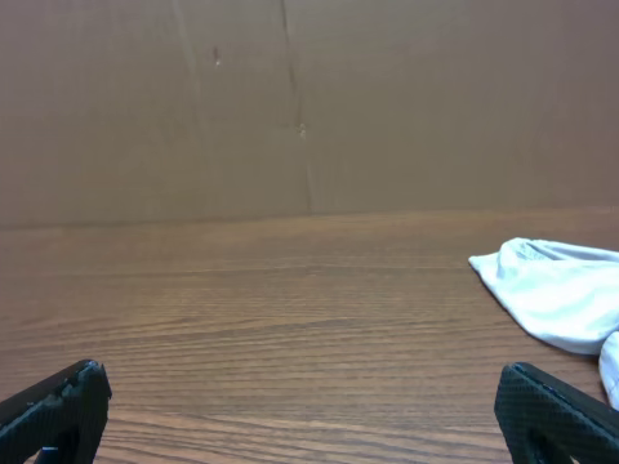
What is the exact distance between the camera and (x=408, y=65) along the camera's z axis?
0.530 m

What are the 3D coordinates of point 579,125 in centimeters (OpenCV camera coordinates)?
(34.4, -13.5, 53.3)

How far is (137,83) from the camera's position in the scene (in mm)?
590

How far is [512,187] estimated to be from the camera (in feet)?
1.905

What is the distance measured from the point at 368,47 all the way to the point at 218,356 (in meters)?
0.409

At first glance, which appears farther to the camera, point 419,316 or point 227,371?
point 419,316

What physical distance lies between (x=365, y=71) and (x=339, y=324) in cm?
32.9

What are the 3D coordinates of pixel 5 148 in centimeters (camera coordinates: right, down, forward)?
(-49.9, -13.7, 67.2)

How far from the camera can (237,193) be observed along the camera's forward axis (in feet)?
2.122

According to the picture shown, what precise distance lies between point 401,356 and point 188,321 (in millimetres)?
218

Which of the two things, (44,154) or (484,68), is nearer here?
(484,68)

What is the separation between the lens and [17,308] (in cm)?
49.7

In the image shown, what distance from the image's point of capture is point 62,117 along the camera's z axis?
0.631 meters

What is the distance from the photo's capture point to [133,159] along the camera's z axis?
646 mm

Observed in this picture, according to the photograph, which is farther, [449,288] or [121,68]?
[121,68]

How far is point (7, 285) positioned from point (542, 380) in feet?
2.145

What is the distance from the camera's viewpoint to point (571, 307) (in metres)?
0.371
